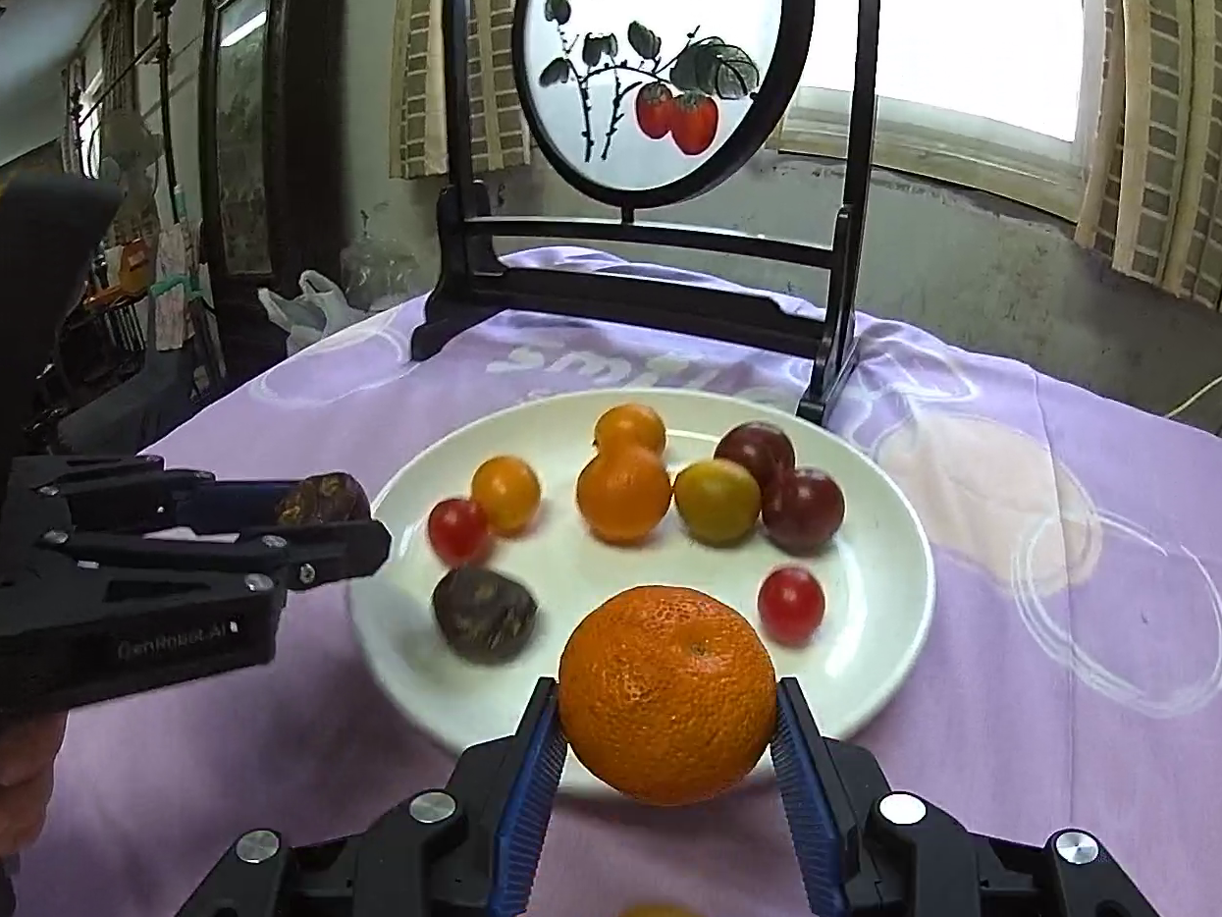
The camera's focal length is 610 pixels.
Need the farther of the orange seen at <664, 676> and the red tomato seen at <789, 597> from the camera.
the red tomato
The orange seen at <664, 676> less wide than 7 cm? Yes or no?
yes
Can I get the width of the red tomato seen at <789, 597>?
approx. 2.6 cm
